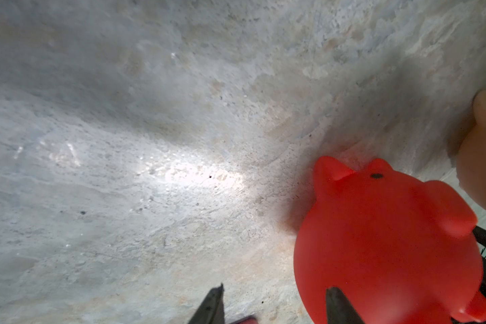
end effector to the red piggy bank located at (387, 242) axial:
2 cm
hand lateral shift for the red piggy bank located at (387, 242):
right by 6 cm
